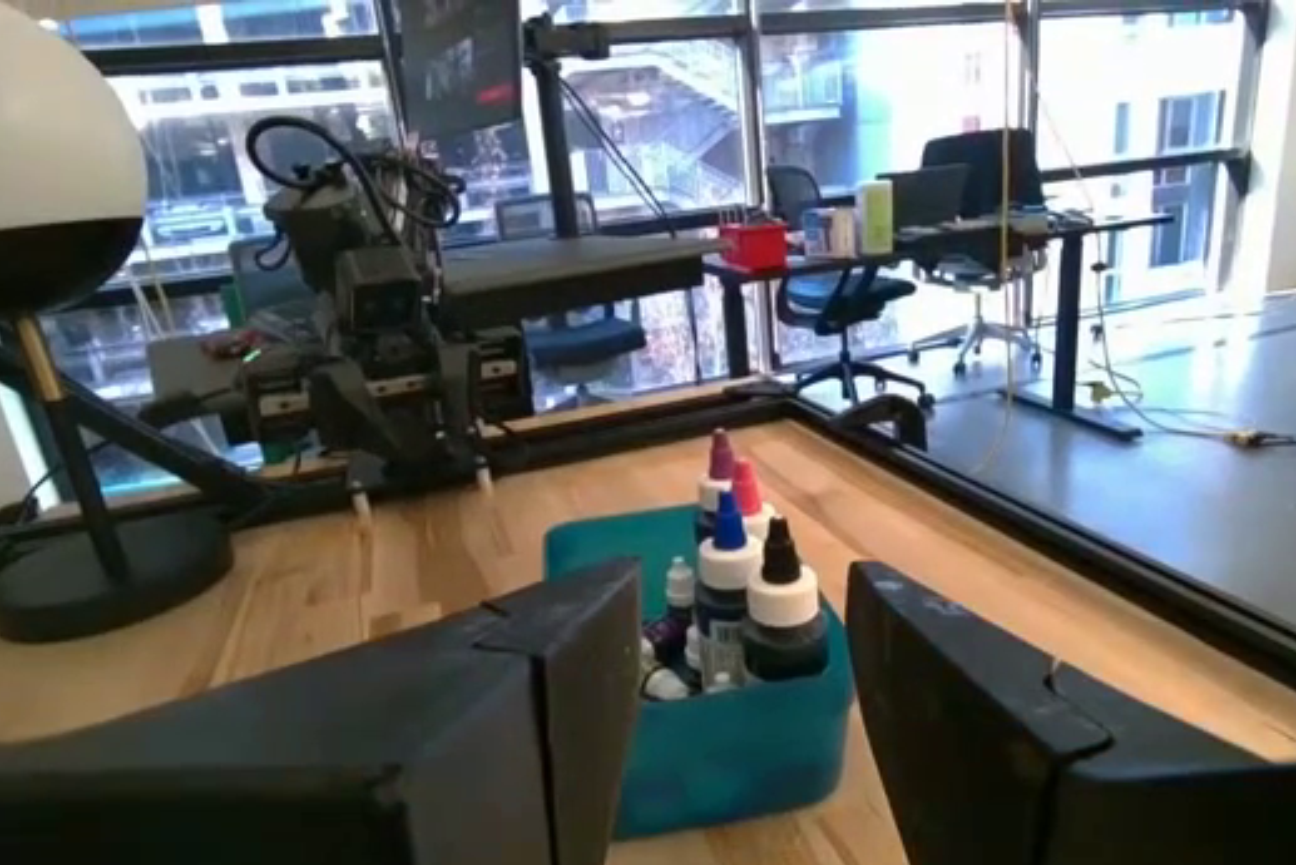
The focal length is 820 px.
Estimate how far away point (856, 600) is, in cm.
10.1
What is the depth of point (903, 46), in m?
3.620
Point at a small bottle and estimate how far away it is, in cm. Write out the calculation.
Location: (788, 628)
Edges: (784, 520), (784, 678)
Apparent size = 678 - 520 = 158 px
True size ≈ 6.1 cm
Depth = focal length * true size / apparent size = 820 * 6.1 / 158 = 31.7 cm
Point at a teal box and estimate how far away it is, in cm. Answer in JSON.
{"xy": [738, 753], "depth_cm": 31.2}
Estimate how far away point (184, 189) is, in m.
2.868
